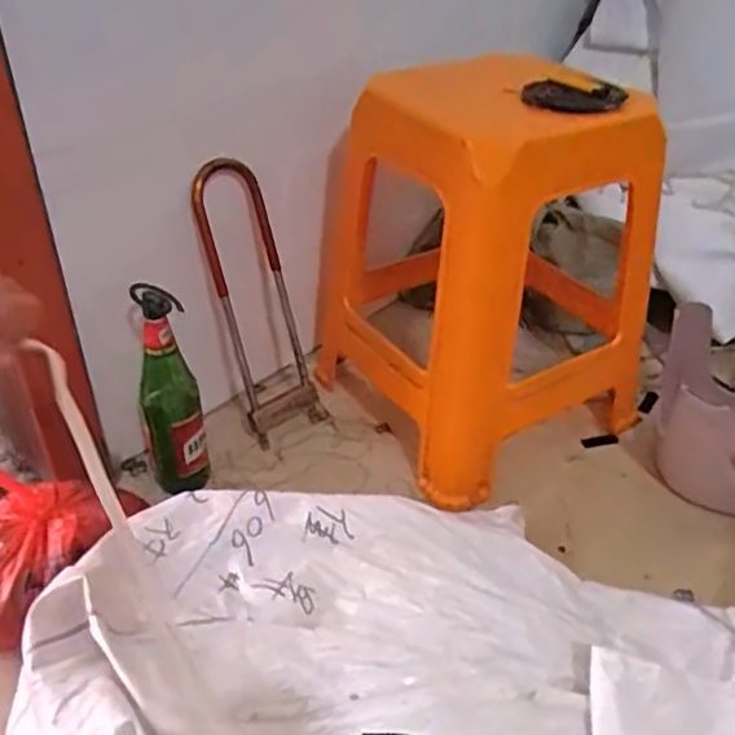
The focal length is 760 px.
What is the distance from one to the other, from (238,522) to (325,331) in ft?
1.621

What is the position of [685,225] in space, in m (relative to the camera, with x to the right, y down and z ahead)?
(0.528, -0.235, 1.265)

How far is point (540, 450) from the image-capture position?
1.034 metres

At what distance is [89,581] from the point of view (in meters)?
0.693

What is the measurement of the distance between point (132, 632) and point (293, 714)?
158mm

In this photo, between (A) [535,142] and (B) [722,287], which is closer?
(A) [535,142]

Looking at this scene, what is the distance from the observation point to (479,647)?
716 millimetres

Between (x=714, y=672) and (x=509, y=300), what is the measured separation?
45.4cm

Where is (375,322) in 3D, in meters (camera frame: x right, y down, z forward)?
(0.014, -0.073, 1.251)

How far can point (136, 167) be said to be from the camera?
2.852 feet

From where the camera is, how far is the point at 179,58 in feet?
2.146

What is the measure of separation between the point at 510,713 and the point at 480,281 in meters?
0.460

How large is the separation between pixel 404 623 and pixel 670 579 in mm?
379

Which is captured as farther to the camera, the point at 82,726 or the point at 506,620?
the point at 506,620

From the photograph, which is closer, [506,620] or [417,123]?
[506,620]

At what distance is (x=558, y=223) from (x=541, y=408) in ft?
1.237

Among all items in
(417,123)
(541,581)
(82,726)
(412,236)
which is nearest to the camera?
(82,726)

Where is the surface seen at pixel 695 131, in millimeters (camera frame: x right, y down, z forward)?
(587, -423, 1363)

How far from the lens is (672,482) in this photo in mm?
1012

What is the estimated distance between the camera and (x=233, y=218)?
111.2cm

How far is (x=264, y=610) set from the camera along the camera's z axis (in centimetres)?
74.5

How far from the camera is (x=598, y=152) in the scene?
0.846 metres

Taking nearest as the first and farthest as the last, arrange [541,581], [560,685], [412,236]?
[560,685] < [541,581] < [412,236]
